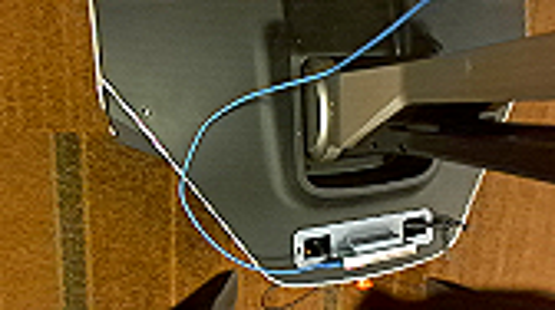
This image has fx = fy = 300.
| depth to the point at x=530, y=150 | 16.7 centimeters |
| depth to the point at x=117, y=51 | 34.9 centimeters |
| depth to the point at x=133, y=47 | 35.3 centimeters |
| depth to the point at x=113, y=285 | 68.5 centimeters |
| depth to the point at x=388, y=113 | 25.2 centimeters |
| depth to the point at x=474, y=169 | 48.9 centimeters |
